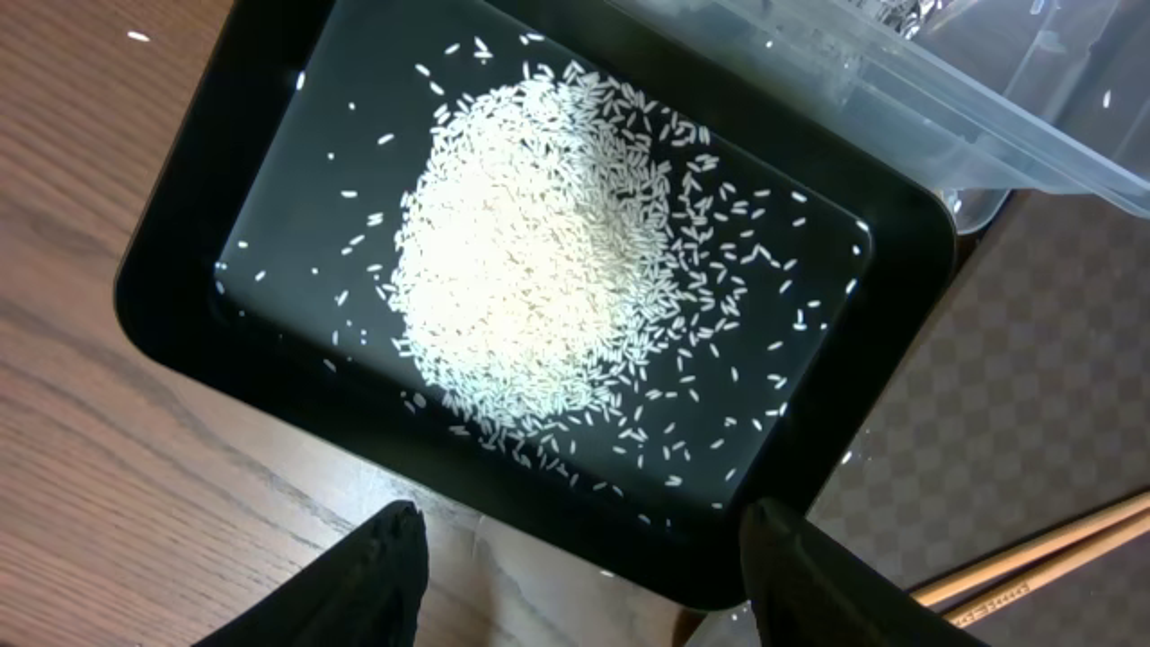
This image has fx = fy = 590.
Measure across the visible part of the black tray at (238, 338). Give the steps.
Real size ≈ 27.7 cm
Edges: (199, 97), (866, 408)
Size in pixels = √((866 - 199)² + (408 - 97)²) = 736 px
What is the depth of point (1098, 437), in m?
0.279
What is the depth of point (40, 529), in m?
0.262
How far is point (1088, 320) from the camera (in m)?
0.270
